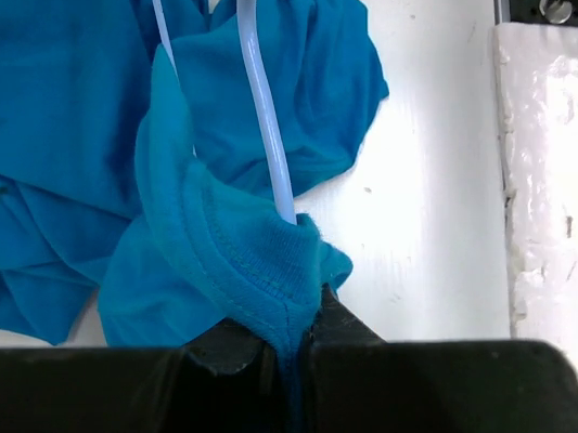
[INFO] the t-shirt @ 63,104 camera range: 263 mm
